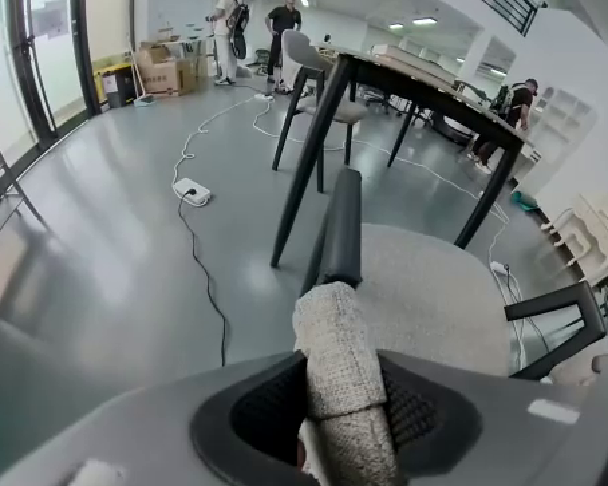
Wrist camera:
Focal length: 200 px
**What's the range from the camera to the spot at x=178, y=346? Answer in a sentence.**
In camera coordinates, the spot at x=178, y=346 has a depth of 57.6 cm.

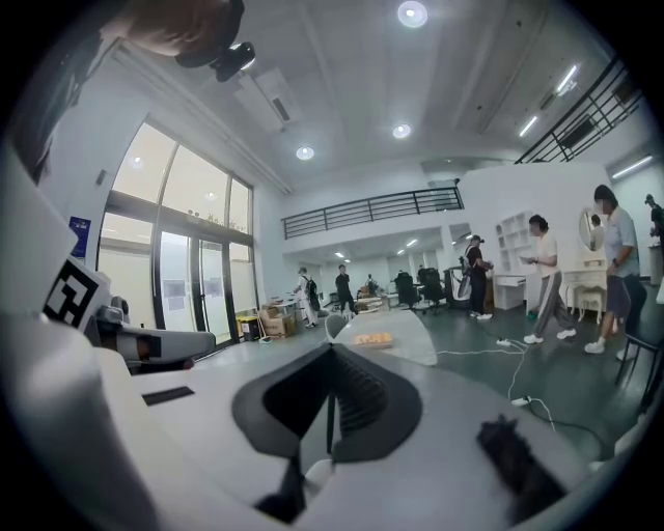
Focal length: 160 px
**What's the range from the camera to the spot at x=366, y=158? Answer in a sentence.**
In camera coordinates, the spot at x=366, y=158 has a depth of 491.3 cm.

